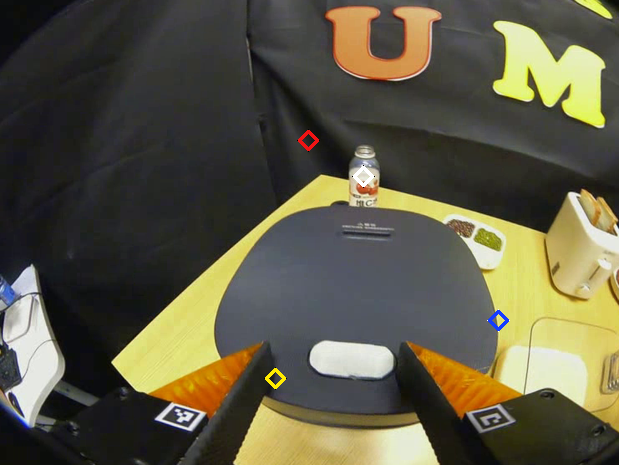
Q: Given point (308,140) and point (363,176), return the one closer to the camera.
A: point (363,176)
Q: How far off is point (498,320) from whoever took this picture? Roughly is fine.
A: 33 centimeters
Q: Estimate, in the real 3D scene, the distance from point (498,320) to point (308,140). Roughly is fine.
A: 78 centimeters
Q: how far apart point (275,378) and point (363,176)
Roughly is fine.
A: 42 centimeters
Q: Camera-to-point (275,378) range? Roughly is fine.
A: 14 centimeters
